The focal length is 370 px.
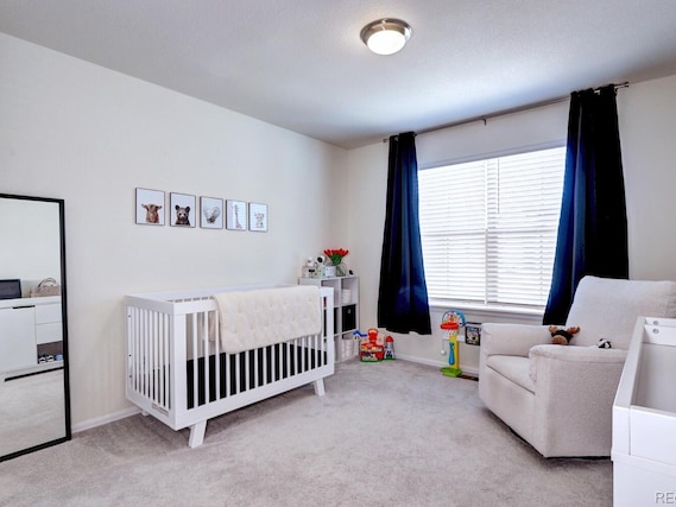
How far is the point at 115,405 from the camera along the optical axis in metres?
2.50

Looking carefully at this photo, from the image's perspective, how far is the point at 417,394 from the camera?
110 inches

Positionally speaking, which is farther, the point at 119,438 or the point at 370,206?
the point at 370,206

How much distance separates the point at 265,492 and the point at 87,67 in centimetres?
266

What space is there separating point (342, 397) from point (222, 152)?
218 centimetres

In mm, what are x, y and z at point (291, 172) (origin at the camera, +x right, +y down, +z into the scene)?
(-456, -802, 3686)

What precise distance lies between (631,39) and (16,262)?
364cm

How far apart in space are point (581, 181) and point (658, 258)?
28.7 inches

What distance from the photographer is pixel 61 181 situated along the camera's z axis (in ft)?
7.51

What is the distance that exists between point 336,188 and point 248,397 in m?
2.50

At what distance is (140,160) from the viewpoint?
2.62 m

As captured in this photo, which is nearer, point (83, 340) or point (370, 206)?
point (83, 340)

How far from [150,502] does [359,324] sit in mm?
2717

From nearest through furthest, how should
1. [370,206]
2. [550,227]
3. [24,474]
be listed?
[24,474] < [550,227] < [370,206]

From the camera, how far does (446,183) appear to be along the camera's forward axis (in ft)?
11.7

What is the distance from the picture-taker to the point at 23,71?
7.07ft

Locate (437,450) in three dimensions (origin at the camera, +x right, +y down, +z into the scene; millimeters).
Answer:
(547, 1077, 1998)

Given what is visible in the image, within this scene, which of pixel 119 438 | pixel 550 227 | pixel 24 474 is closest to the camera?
pixel 24 474

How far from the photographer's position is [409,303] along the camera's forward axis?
11.8ft

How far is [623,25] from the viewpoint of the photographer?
1.89 m

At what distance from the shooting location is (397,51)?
7.01ft

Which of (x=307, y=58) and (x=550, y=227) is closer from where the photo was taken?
(x=307, y=58)

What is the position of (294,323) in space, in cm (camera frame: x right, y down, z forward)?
(-30, 49, 260)
